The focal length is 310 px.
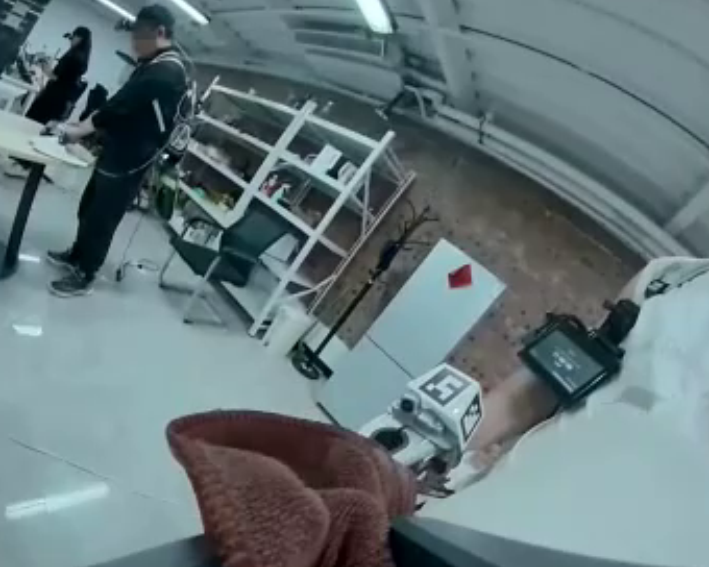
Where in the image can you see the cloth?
(295,540)

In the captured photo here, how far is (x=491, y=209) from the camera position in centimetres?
265.1

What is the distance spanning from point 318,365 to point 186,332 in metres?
1.25

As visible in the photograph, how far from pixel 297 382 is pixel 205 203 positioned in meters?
2.25

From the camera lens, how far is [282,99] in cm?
396.8

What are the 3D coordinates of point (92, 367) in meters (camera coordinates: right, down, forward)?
(-1.224, 0.332, 1.160)

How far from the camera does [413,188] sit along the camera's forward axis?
2978 mm

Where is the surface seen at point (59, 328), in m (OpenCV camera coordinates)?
(-1.475, 0.140, 1.208)

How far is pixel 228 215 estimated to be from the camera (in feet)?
9.94

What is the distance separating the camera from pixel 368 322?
9.227 feet

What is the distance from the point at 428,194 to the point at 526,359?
8.916 feet

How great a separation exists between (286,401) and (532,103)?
293.9cm

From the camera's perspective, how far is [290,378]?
2.32 m

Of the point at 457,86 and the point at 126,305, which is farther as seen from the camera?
the point at 457,86

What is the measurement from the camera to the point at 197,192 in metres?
3.45

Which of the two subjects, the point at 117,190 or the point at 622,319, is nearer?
the point at 622,319

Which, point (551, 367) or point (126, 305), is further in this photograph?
point (126, 305)

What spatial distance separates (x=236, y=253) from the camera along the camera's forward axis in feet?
6.99
